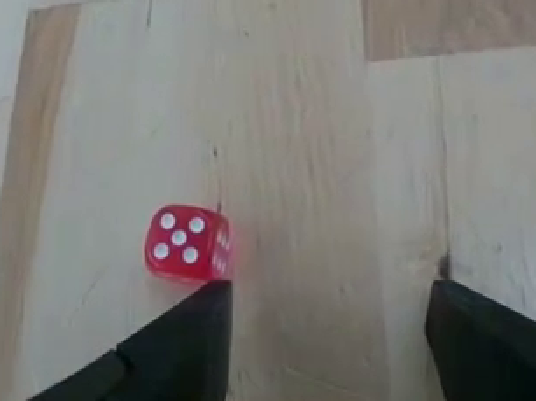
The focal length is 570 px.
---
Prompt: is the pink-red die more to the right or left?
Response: left

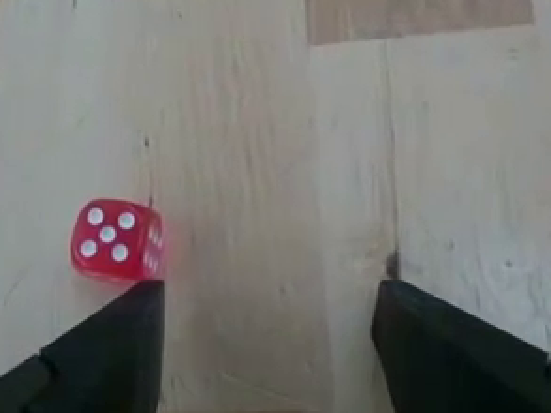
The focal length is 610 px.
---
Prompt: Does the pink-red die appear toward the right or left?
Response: left

